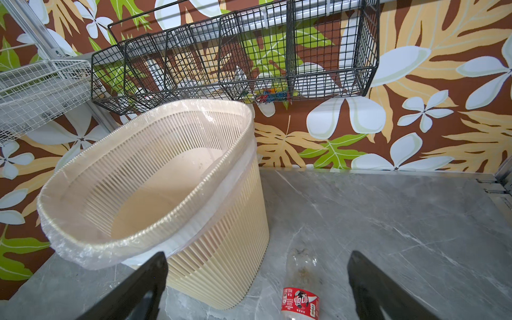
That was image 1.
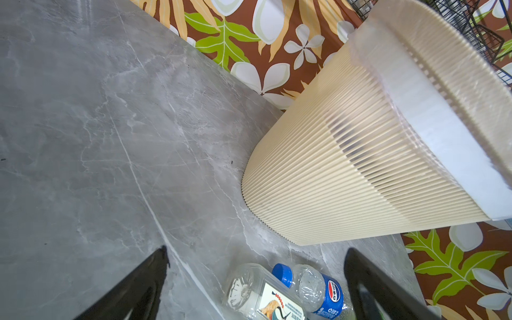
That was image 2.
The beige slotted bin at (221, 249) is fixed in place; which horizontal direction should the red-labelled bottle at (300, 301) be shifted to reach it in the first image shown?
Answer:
left
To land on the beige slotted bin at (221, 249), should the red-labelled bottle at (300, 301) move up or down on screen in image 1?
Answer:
up
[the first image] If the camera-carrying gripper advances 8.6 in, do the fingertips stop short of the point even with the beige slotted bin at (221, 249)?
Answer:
no
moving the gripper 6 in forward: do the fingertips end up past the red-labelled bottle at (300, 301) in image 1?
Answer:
yes
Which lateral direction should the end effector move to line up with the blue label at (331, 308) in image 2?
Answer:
right
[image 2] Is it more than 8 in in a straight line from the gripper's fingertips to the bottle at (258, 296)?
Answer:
no
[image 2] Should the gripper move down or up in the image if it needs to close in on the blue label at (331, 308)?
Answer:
down
